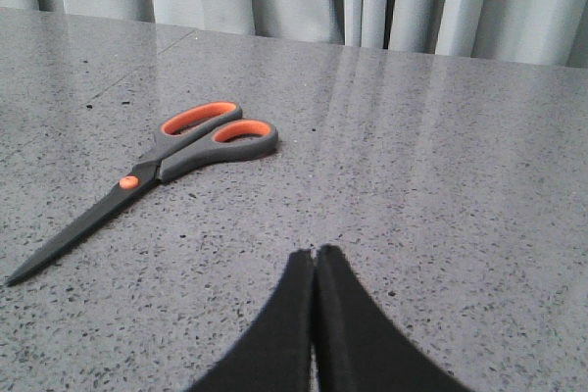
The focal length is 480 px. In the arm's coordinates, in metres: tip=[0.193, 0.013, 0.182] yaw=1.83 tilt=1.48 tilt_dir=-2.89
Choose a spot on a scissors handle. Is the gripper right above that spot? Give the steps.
Scissors handle: pixel (219, 145)
Spot straight below the gripper: below the image
Gap right in the image ≈ -0.059 m
Gap up in the image ≈ 0.194 m
Image right, in the arm's axes = (cos(yaw), sin(yaw)) = (cos(1.83), sin(1.83)) = (-0.256, 0.967)
Image up, in the arm's axes = (-sin(yaw), cos(yaw)) = (-0.967, -0.256)
Move = gap right × image right + gap up × image up = -0.059 × (-0.256, 0.967) + 0.194 × (-0.967, -0.256) = (-0.172, -0.107) m
Target = tip + move = (0.193, 0.013) + (-0.172, -0.107) = (0.021, -0.094) m
Length of the move = √((-0.172)² + (-0.107)²) = 0.203 m
Lined up (within 0.02 m)? 0.203 ≥ 0.02, so no
